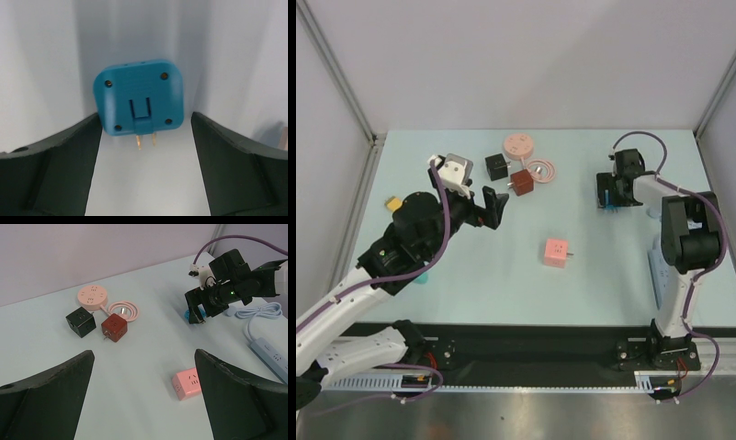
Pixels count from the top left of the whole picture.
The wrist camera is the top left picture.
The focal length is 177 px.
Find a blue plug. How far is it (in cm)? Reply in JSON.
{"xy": [139, 95], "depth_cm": 14.2}
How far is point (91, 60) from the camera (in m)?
0.152
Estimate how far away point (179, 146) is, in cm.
18.1
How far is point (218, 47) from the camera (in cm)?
14.8
